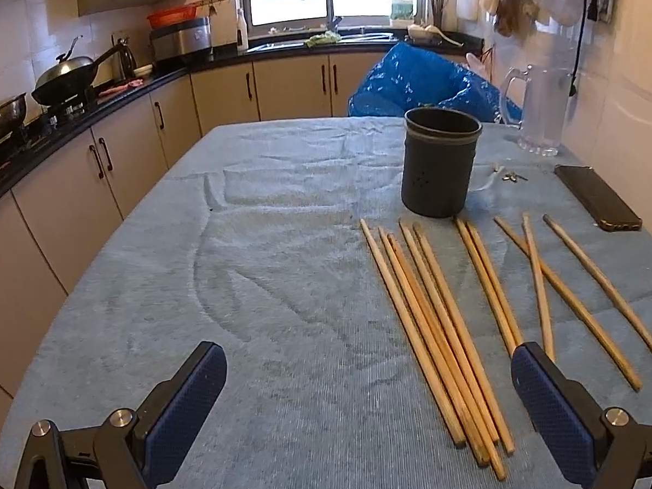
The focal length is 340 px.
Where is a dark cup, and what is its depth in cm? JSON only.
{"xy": [440, 137], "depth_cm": 30.0}
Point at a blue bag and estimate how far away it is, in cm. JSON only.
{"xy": [409, 78], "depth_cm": 82.2}
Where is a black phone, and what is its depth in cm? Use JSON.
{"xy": [595, 194], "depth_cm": 39.5}
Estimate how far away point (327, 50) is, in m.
1.321
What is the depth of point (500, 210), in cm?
37.4
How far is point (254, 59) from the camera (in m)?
1.333
